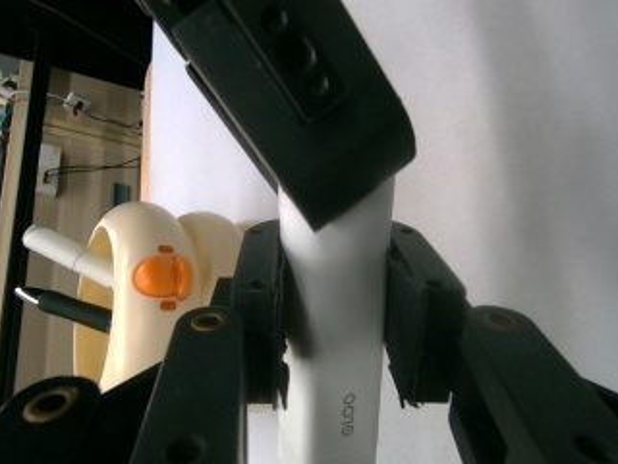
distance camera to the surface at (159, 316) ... 153 millimetres.
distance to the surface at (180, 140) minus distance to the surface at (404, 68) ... 210 millimetres.
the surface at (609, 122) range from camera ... 126 millimetres.
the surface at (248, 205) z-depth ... 283 millimetres.
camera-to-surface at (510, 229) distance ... 145 millimetres.
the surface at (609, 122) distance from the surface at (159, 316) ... 158 millimetres.
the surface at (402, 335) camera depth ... 82 millimetres.
